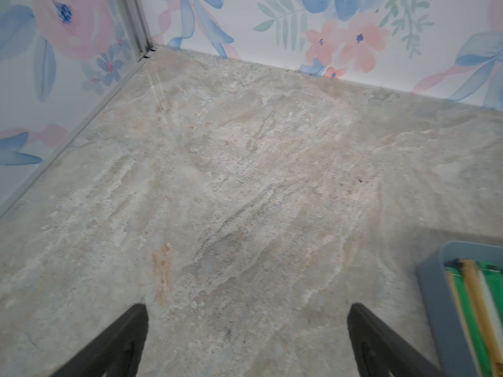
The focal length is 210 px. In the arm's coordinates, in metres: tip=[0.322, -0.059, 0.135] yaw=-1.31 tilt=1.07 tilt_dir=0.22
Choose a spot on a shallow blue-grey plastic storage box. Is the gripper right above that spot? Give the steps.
Shallow blue-grey plastic storage box: at (443, 316)
Where the gripper would land: (242, 329)
Error right in the picture ≈ 0.178 m
Error up in the picture ≈ 0.007 m
Picture right, in the arm's axes = (cos(yaw), sin(yaw)) = (cos(-1.31), sin(-1.31)) = (0.258, -0.966)
Picture up, in the arm's axes = (-sin(yaw), cos(yaw)) = (0.966, 0.258)
Move = error right × picture right + error up × picture up = 0.178 × (0.258, -0.966) + 0.007 × (0.966, 0.258) = (0.053, -0.170) m
New position = tip + move = (0.322, -0.059) + (0.053, -0.170) = (0.375, -0.229) m
Length of the move = √(0.053² + (-0.170)²) = 0.178 m
Lined up (within 0.02 m)? 0.178 ≥ 0.02, so no
